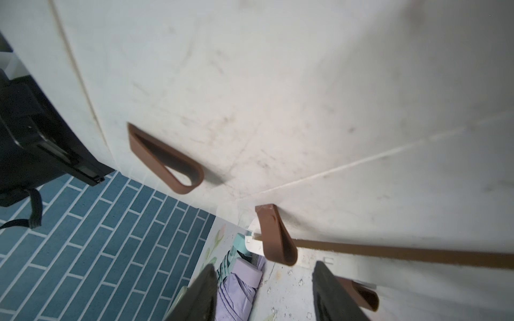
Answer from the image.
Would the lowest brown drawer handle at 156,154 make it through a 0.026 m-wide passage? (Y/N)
Y

